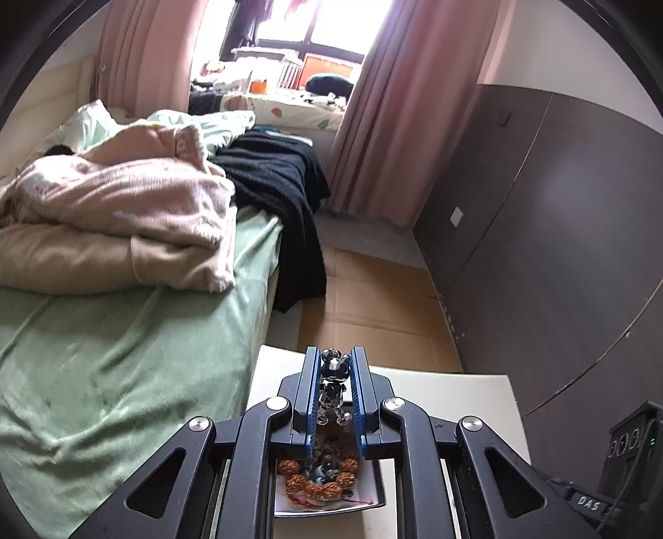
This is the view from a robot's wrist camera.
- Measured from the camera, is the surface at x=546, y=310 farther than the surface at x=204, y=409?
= yes
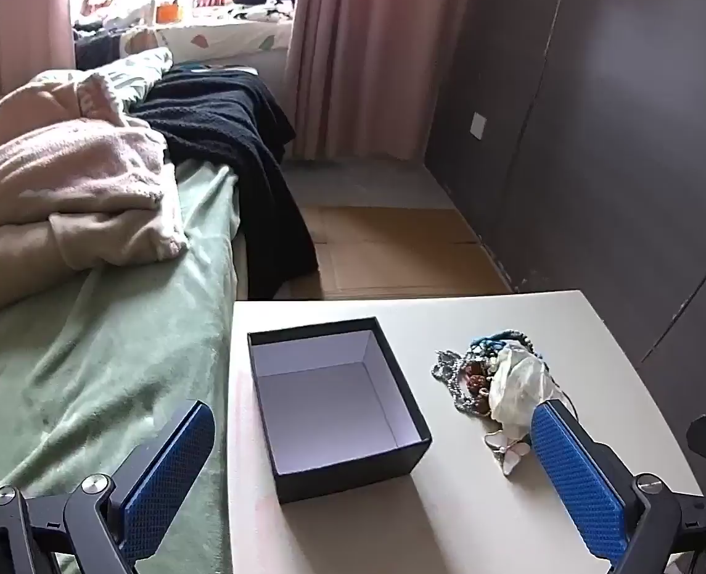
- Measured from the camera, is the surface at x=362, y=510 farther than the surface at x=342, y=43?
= no
